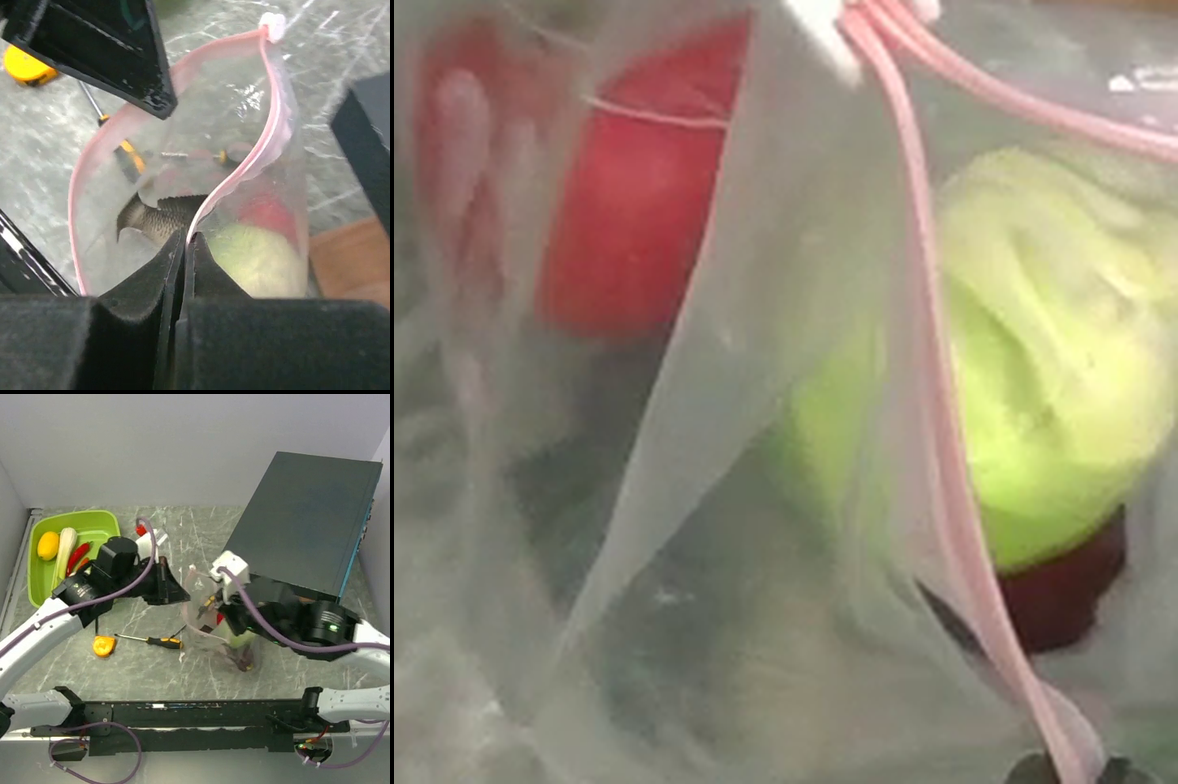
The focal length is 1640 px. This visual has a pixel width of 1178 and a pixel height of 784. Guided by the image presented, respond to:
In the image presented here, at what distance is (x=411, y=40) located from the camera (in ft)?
1.329

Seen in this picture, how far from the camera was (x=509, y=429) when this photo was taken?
377 mm

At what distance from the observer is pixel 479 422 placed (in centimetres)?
38.8

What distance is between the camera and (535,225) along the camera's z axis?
348mm
